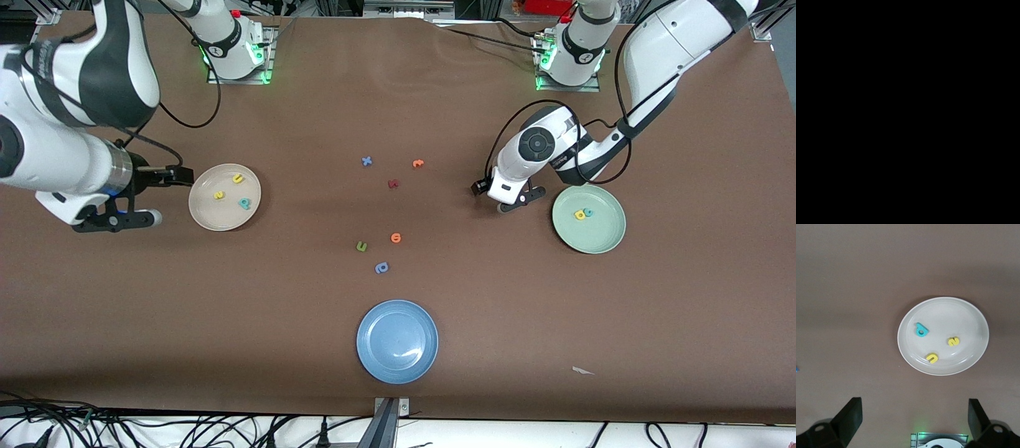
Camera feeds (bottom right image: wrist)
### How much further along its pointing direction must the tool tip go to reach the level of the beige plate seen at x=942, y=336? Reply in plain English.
Measured along the approach axis, the fingertips are short of the beige plate seen at x=942, y=336 by 0.252 meters.

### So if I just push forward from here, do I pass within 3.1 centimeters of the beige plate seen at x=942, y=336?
No.

